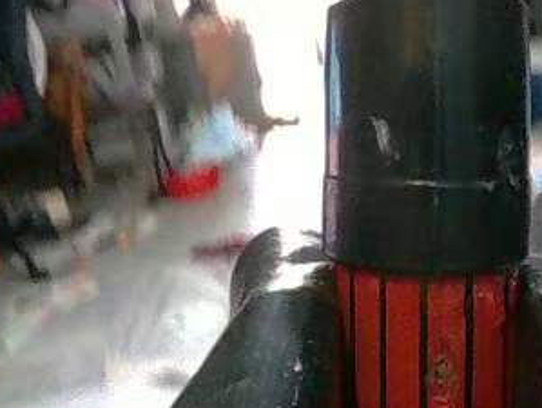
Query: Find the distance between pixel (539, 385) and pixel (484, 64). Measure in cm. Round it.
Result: 3 cm.
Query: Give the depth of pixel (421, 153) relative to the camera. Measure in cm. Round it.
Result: 7 cm.
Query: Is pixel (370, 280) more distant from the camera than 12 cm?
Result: No.
